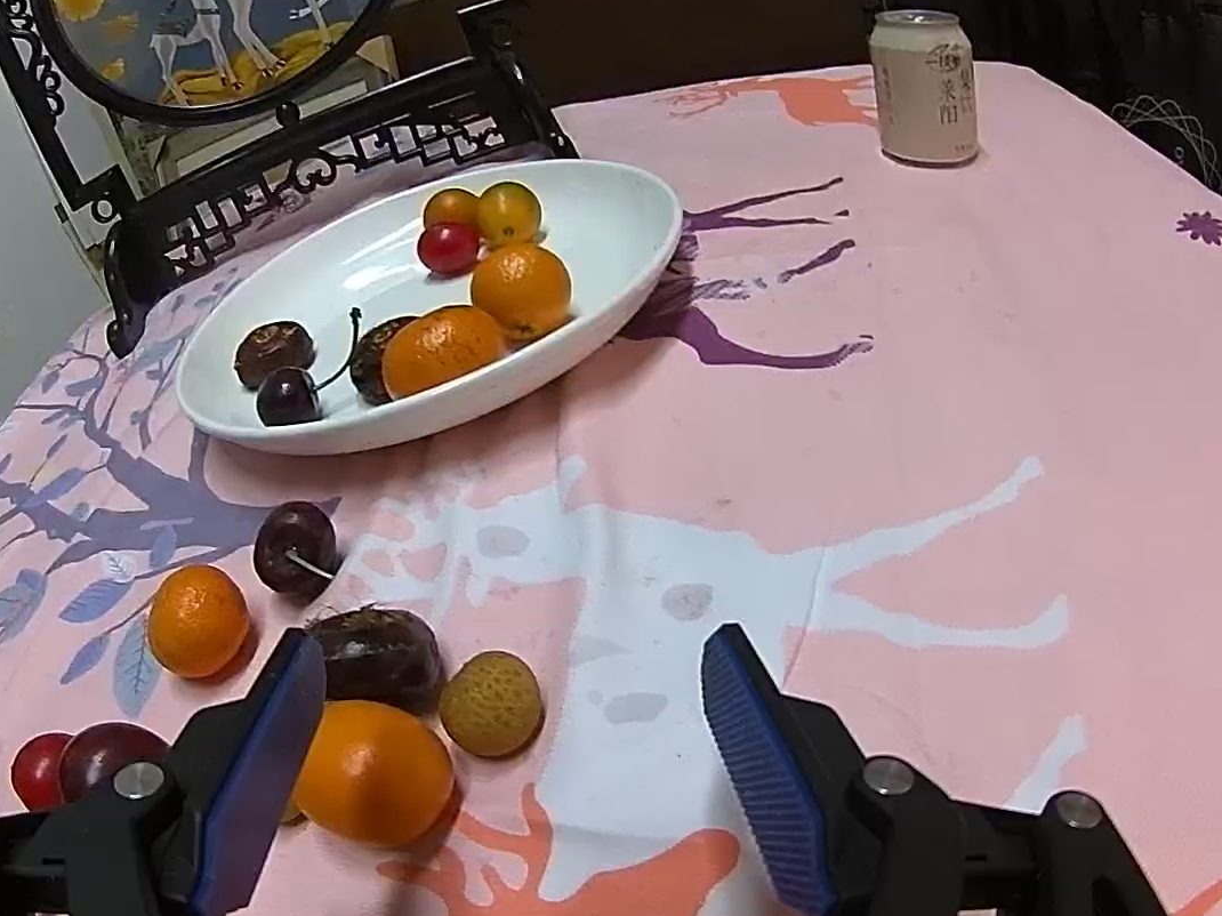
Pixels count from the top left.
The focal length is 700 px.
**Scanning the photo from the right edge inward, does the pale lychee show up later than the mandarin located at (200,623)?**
no

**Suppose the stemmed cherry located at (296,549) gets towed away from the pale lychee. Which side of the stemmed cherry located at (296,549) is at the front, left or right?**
left

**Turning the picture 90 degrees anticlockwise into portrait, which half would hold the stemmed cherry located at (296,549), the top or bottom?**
bottom

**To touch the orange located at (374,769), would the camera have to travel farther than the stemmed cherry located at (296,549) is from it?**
no

